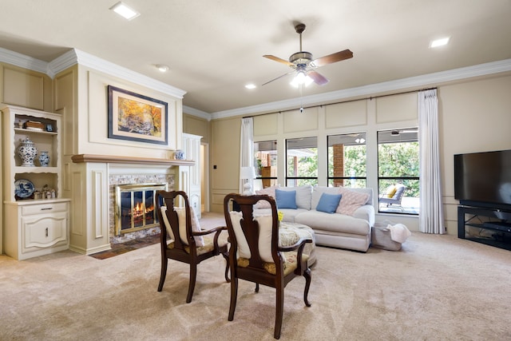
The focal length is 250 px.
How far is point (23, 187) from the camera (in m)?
3.709
